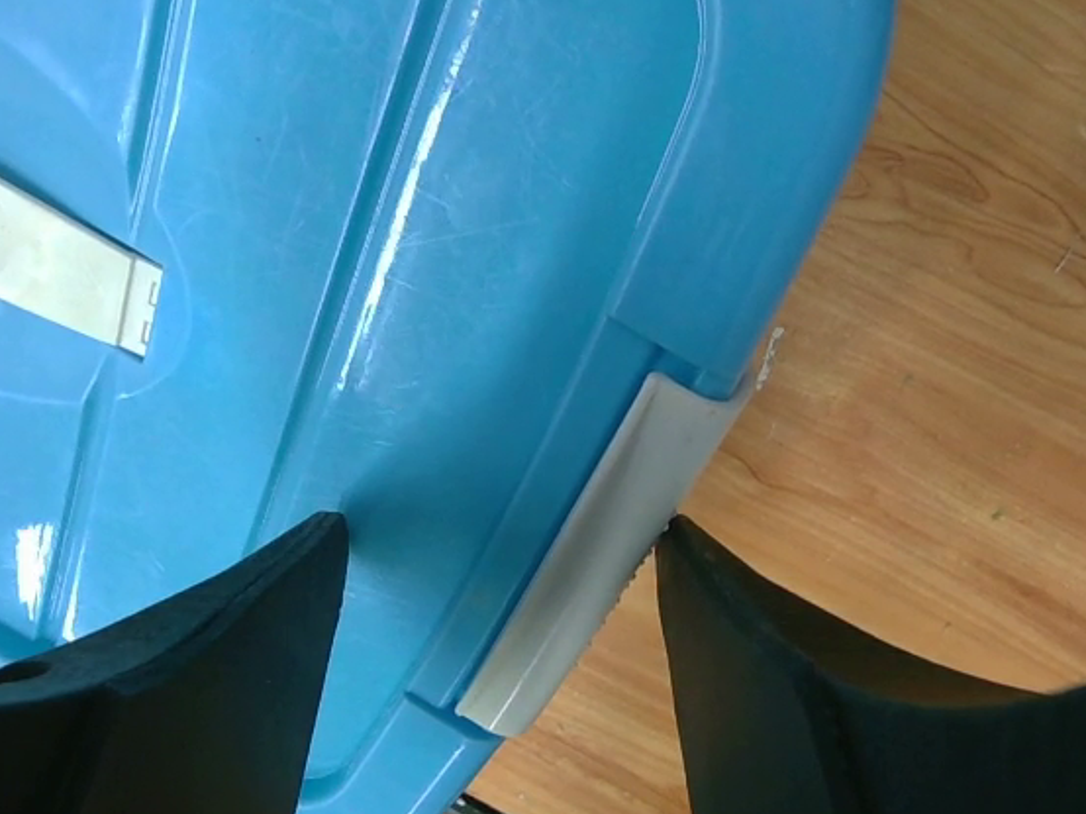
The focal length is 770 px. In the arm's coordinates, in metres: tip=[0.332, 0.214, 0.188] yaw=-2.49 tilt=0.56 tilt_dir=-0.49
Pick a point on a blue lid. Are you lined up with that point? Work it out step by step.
Blue lid: pixel (444, 201)
Where the gripper would land: (498, 530)
Offset right in the image ≈ -0.007 m
Offset up in the image ≈ 0.062 m
Image right, in the arm's axes = (cos(yaw), sin(yaw)) = (cos(-2.49), sin(-2.49)) = (-0.795, -0.606)
Image up, in the arm's axes = (-sin(yaw), cos(yaw)) = (0.606, -0.795)
Move = offset right × image right + offset up × image up = -0.007 × (-0.795, -0.606) + 0.062 × (0.606, -0.795) = (0.043, -0.045) m
Goal = tip + move = (0.332, 0.214) + (0.043, -0.045) = (0.375, 0.169) m
Distance to move = √(0.043² + (-0.045)²) = 0.062 m
Lined up (within 0.02 m)? 0.062 ≥ 0.02, so no
